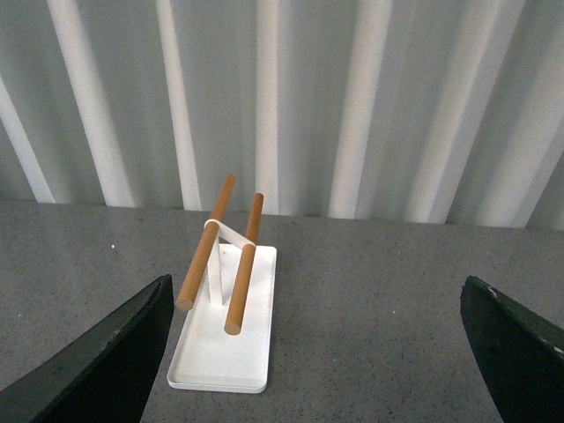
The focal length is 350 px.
Question: How much more forward travel do the fingers need to be level with the white tray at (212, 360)?
Answer: Approximately 19.0 cm.

Question: how much sideways and how much vertical for the gripper to target the white tray
Answer: Move the gripper 8.8 cm to the left and 27.7 cm down.

